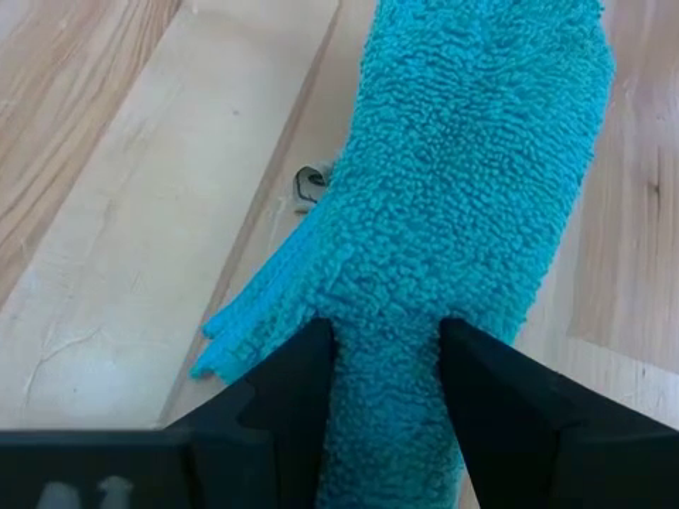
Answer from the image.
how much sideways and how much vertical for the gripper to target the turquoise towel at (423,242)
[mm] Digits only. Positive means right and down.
(+10, -23)
